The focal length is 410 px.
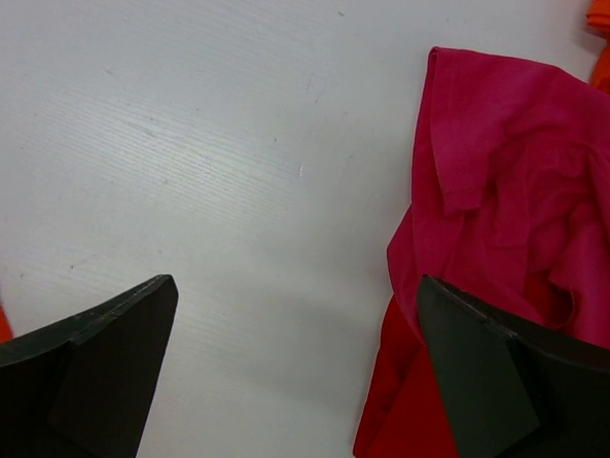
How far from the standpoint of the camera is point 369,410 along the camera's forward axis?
293mm

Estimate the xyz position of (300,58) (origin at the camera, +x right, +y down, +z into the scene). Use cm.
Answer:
(-0.3, -12.4, 29.2)

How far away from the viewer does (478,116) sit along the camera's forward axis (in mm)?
273

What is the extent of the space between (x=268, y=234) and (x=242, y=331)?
0.073 metres

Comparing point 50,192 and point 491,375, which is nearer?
point 491,375

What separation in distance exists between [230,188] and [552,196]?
22.3 cm

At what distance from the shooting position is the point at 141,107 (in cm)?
28.3

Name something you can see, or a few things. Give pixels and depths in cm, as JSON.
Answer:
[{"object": "red shirt", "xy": [410, 425], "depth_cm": 28.0}, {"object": "magenta shirt", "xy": [503, 188], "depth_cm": 27.6}]

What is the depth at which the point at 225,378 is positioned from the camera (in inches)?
11.50

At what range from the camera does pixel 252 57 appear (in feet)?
0.948

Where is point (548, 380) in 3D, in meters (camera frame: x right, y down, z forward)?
(0.043, 0.027, 0.073)

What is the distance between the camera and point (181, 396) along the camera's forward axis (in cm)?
29.0

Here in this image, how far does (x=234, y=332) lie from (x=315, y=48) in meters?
0.214

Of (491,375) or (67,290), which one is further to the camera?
(67,290)

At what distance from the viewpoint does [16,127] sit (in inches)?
10.88

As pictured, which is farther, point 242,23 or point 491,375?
point 242,23

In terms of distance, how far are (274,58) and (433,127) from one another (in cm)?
12.4

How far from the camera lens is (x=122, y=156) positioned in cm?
28.3
